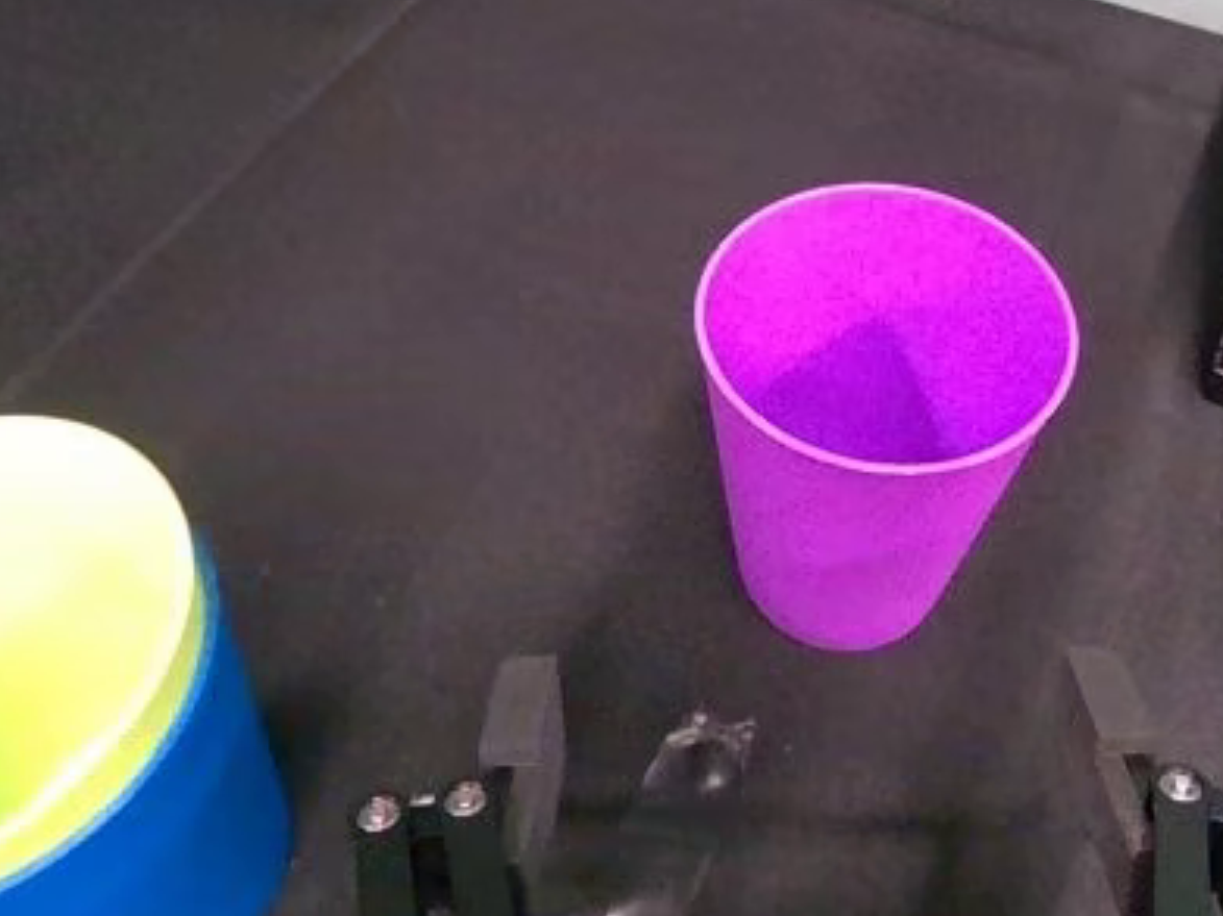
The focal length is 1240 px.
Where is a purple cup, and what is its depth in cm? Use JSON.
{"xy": [889, 339], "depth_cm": 25.0}
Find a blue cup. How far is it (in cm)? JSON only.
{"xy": [167, 883], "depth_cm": 17.5}
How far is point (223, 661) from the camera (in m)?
0.171
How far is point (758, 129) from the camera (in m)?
0.358
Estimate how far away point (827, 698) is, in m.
0.246
